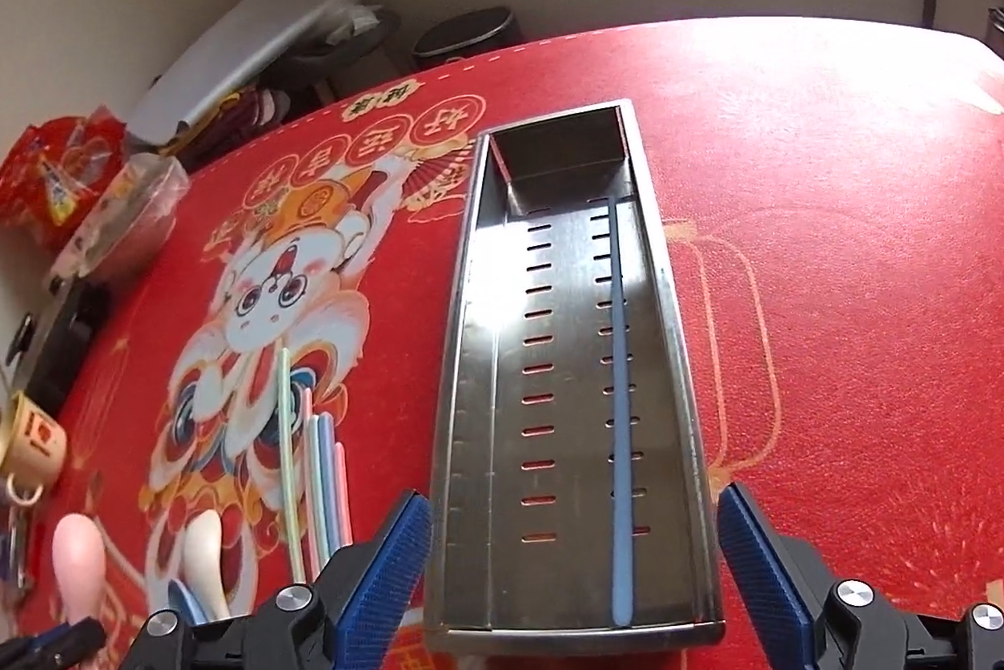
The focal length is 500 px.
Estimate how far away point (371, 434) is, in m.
0.24
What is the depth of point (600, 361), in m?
0.23
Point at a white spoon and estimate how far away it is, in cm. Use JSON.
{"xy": [202, 543], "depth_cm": 20.9}
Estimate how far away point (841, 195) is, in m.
0.24
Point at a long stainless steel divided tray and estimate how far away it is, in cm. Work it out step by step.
Position in the image: (576, 539)
Edge pixels: (442, 395), (688, 370)
Size in the image = sqrt((688 - 442)^2 + (395 - 370)^2) = 247 px
Actual size ≈ 9.3 cm
Distance = focal length * actual size / size in the image = 500 * 9.3 / 247 = 18.8 cm
